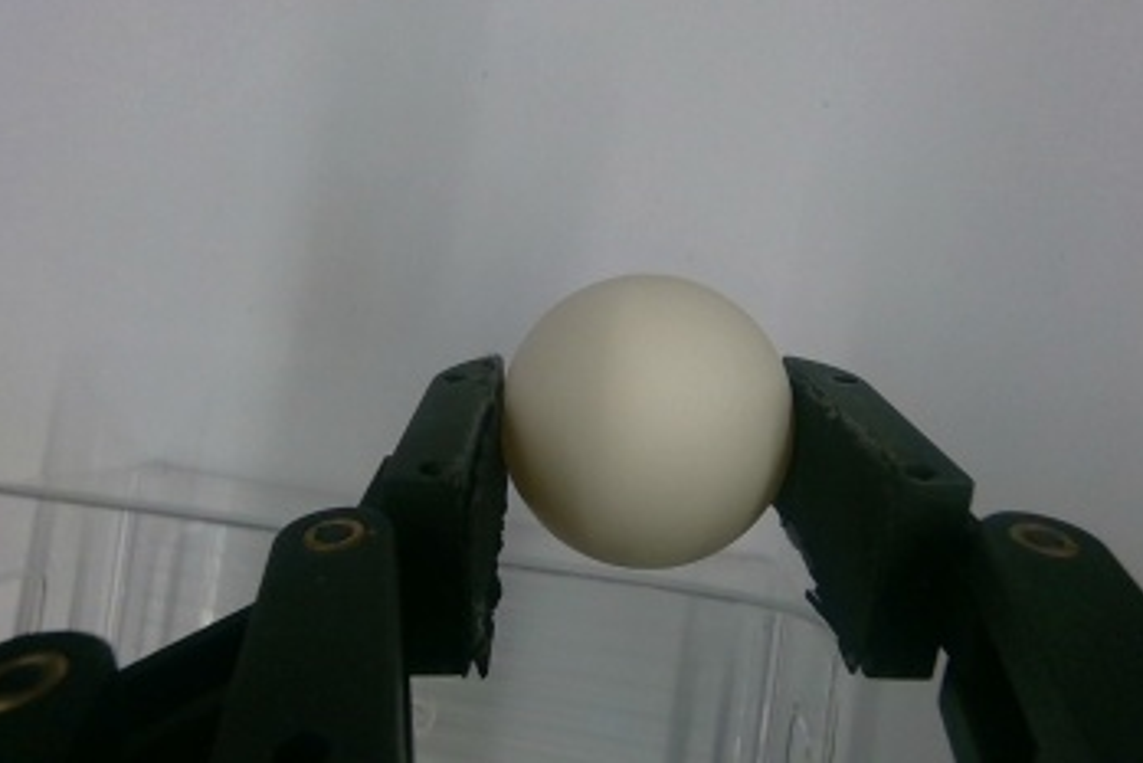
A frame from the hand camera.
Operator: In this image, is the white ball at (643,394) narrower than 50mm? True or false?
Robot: true
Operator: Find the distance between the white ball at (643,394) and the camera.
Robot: 3.0in
